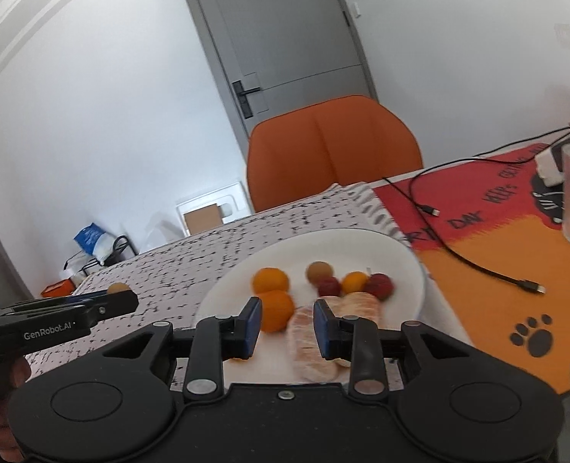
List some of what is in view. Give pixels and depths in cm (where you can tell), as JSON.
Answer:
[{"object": "black cable", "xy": [466, 259]}, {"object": "brown fruit", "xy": [319, 271], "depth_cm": 27.6}, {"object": "plate", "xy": [393, 252], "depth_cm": 24.7}, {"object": "small orange fruit", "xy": [355, 282], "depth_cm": 24.3}]

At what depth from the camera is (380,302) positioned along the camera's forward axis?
0.755 feet

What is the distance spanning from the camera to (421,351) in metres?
0.068

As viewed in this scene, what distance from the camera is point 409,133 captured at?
0.687m

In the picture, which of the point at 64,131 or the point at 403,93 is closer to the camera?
the point at 403,93

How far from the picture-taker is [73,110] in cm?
144.7

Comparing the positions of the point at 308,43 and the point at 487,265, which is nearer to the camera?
the point at 487,265

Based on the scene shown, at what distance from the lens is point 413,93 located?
1.088 meters

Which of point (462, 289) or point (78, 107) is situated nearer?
point (462, 289)

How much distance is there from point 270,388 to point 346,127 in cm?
78.5

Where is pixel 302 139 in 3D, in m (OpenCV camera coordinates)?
(0.046, -0.249, 0.749)

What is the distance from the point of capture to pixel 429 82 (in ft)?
3.009

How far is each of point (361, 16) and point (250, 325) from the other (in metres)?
1.686

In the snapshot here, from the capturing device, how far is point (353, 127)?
2.447 ft

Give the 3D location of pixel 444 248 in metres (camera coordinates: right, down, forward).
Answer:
(0.177, 0.018, 0.283)

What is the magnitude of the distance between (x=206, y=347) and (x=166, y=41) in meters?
1.868

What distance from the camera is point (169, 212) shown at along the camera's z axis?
5.922 feet

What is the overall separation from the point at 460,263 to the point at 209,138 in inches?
63.97
